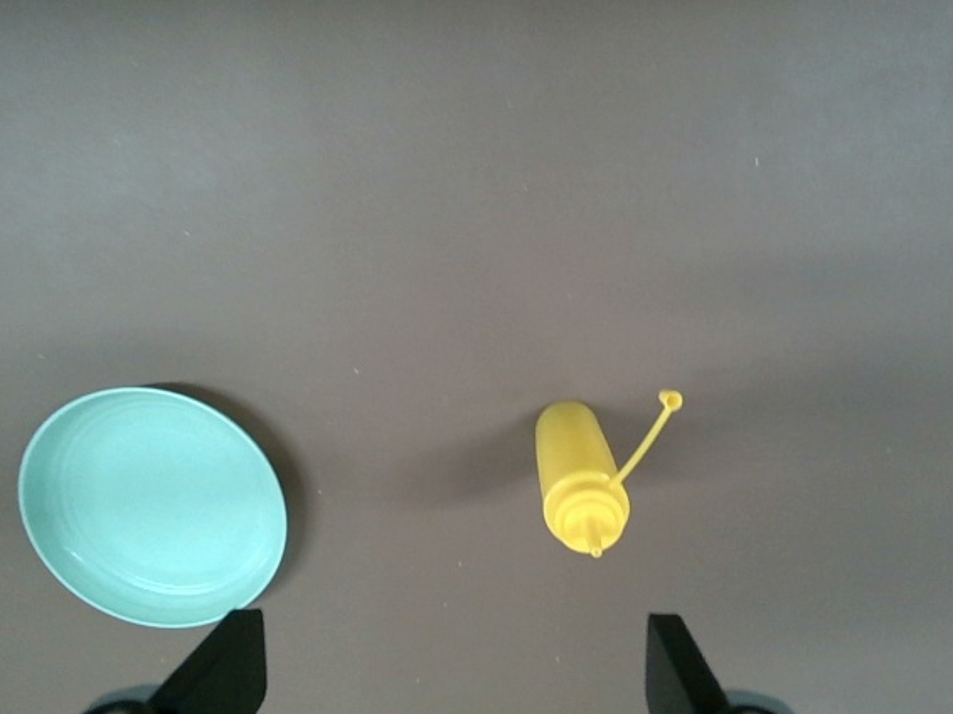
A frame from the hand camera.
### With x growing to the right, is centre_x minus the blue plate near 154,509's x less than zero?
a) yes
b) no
b)

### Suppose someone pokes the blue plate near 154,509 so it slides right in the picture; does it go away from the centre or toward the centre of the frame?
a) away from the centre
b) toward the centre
b)

